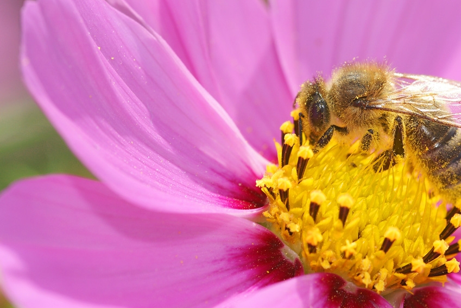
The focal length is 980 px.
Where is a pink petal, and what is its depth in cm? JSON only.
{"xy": [132, 105], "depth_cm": 5.8}
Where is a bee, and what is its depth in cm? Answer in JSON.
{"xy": [399, 121], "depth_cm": 6.3}
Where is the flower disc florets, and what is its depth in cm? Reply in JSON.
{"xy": [361, 215], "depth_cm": 6.1}
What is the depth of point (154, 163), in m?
0.06
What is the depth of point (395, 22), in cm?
7.7
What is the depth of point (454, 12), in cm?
7.8
